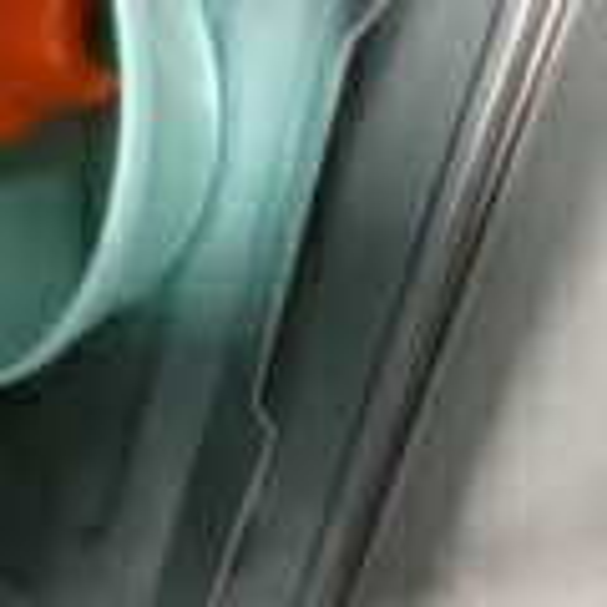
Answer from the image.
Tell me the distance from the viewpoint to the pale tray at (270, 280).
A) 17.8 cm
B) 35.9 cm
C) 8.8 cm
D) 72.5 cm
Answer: A)
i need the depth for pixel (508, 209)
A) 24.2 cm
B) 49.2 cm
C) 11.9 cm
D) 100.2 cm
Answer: A)
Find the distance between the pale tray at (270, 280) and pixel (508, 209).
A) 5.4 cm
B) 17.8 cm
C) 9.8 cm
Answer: C)
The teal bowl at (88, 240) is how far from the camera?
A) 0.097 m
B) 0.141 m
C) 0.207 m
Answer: C)
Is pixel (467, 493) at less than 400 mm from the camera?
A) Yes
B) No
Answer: A)
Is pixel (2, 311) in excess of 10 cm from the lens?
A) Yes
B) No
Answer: A)
